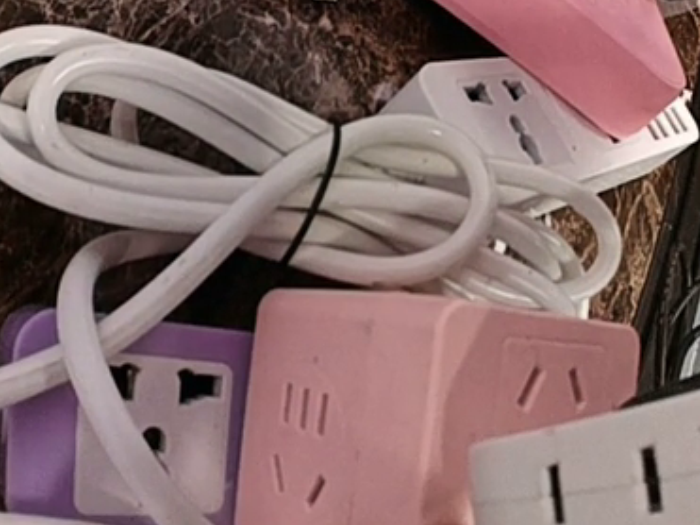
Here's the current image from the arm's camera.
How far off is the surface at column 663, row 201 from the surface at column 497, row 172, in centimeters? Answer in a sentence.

The actual distance between the surface at column 497, row 172 and the surface at column 663, row 201 is close to 20.0 centimetres.

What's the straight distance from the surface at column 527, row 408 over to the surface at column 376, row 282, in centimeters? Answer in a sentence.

The 3D distance between the surface at column 527, row 408 and the surface at column 376, row 282 comes to 5.3 centimetres.

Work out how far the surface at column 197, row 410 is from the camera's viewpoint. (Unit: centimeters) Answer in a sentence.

The estimated depth of the surface at column 197, row 410 from the camera is 13.4 centimetres.

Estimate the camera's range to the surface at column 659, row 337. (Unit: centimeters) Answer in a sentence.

By my estimate, the surface at column 659, row 337 is 30.0 centimetres from the camera.

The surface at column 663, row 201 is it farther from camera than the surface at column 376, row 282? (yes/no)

yes

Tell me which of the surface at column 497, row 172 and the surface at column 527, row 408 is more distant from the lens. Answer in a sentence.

From the camera's viewpoint, the farther of the surface at column 497, row 172 and the surface at column 527, row 408 is the surface at column 497, row 172.

